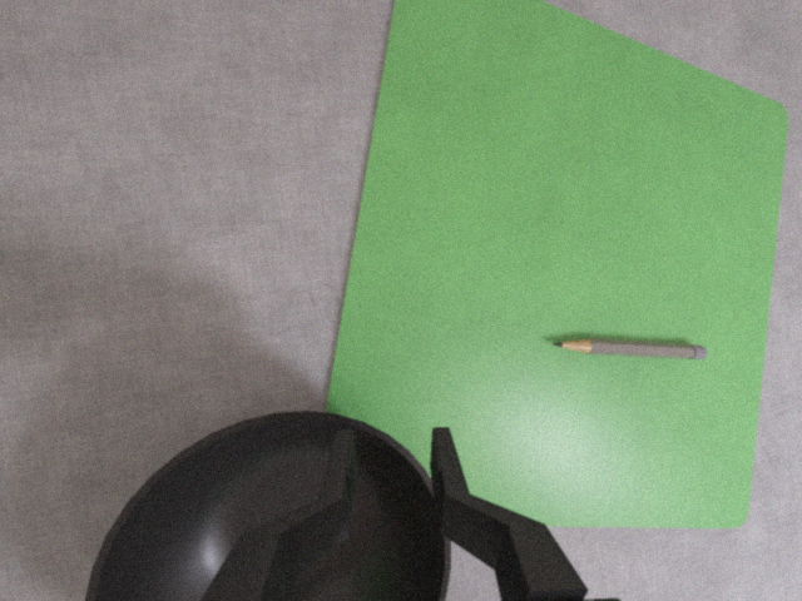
[request] How far must the jaws travel forward to reach the level of the pencil (cm)?
[reply] 9.4
[request] Operator check: the pencil left or right of TCP?
[reply] right
[request] Robot self-check: advance 5 cm in gripper direction; still short of pixel x=515, y=248? Write 1 for yes and 0 for no.
[reply] 1
